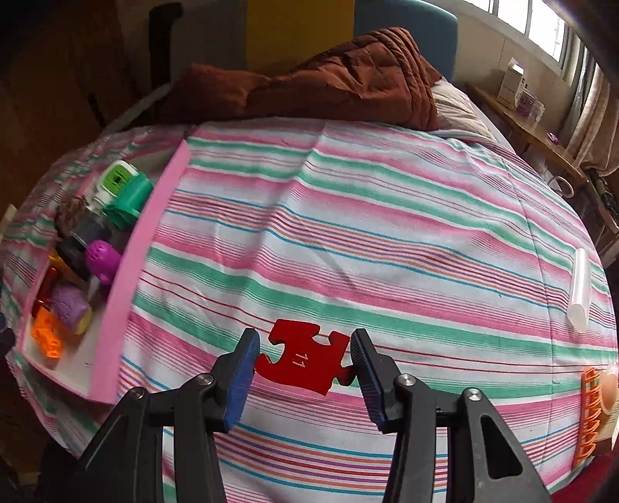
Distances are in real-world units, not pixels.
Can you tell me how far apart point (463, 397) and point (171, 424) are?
0.339 ft

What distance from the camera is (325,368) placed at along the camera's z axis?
10.7cm

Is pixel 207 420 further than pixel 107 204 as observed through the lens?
No

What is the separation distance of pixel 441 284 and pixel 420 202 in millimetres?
98

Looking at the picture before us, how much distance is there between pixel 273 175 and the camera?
9.89 inches

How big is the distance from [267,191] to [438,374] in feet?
0.746

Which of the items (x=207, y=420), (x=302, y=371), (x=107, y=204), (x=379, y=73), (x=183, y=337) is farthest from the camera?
(x=379, y=73)

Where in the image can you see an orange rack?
(592,411)

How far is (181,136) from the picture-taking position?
328mm

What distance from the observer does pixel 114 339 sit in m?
0.127

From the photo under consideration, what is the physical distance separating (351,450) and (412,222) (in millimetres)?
205

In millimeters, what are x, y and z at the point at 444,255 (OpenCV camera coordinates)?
(127, 2, 199)

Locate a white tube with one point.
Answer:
(581, 290)

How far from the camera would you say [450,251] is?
20.1 cm

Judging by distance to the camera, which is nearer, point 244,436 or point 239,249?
point 244,436

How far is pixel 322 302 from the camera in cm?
17.3

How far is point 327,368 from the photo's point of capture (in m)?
0.107

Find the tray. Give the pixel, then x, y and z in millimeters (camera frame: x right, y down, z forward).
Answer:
(128, 267), at (-149, 10, 155)

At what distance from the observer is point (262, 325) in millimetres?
161

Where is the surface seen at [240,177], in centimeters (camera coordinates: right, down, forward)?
(-7.6, -8.3, 25.0)
